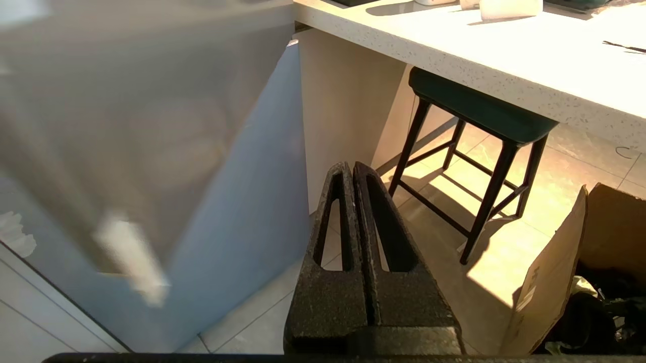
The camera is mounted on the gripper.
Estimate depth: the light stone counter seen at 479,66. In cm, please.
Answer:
about 48.9 cm
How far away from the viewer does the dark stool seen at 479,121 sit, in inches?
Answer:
about 34.6 in
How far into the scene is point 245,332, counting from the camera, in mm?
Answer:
about 1044 mm
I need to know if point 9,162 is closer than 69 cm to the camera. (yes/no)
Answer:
yes
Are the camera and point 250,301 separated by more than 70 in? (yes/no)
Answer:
no
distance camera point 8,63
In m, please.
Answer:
about 0.413 m
